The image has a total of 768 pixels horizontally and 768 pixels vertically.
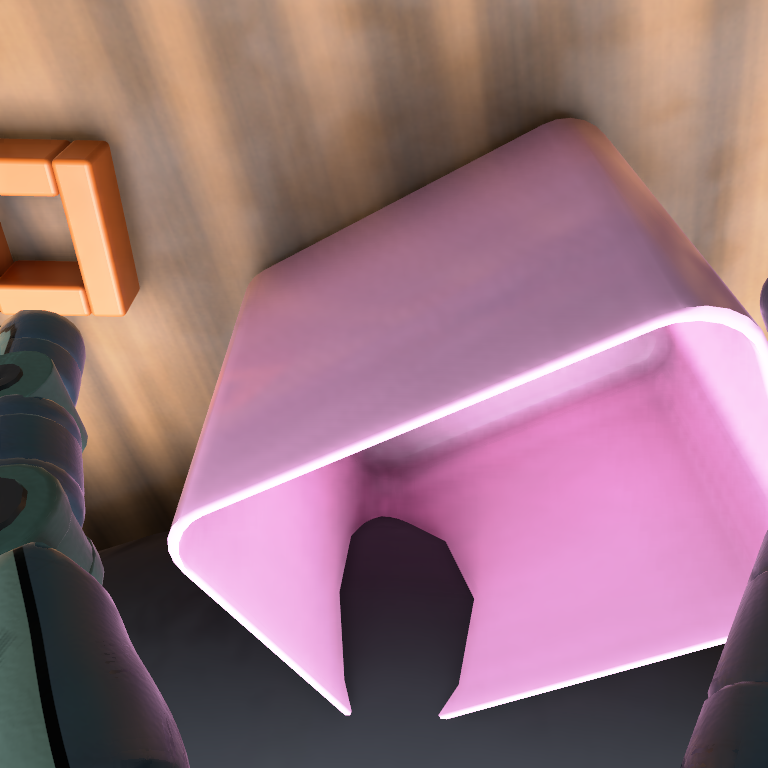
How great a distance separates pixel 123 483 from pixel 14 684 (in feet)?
1.044

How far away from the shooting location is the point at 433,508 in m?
0.300

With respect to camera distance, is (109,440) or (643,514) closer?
(643,514)

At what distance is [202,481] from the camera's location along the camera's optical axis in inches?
6.99

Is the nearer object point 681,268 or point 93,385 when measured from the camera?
point 681,268

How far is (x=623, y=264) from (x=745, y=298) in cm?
15.9

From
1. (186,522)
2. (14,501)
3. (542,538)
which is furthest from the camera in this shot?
(542,538)

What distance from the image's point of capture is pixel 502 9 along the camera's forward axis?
0.220 m

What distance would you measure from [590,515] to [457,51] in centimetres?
16.8

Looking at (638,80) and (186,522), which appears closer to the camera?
(186,522)

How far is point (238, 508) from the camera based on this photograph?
8.47 inches

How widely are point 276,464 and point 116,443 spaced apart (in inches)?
7.57

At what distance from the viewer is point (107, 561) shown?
29.6 cm

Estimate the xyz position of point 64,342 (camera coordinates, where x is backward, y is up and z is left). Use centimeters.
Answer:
(-8.9, 0.5, 4.1)

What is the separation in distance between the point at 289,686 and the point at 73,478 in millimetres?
183

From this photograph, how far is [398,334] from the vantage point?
0.597 feet

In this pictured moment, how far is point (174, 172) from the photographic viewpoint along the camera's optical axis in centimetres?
25.1

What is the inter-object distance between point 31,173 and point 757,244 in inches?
10.36

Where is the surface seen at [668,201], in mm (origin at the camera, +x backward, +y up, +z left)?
(-258, 68, -105)

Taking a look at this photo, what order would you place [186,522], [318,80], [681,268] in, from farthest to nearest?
1. [318,80]
2. [186,522]
3. [681,268]

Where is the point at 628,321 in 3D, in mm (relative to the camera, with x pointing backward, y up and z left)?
(-140, 13, -49)

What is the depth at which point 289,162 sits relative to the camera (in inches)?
9.81

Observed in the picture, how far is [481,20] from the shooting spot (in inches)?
8.73
